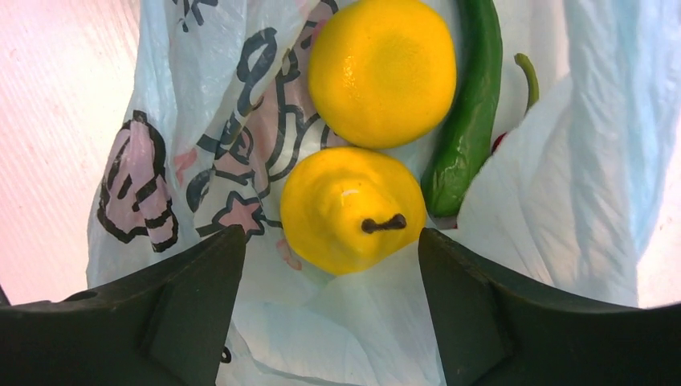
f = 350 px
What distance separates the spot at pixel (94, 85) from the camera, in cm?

Estimated at 18.8 centimeters.

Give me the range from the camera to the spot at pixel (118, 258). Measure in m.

Estimated at 0.108 meters.

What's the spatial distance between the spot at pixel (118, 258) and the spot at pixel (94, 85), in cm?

About 13.0 centimeters apart.

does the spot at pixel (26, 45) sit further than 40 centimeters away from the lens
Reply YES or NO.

NO

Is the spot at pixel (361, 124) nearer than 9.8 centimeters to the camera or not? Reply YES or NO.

NO

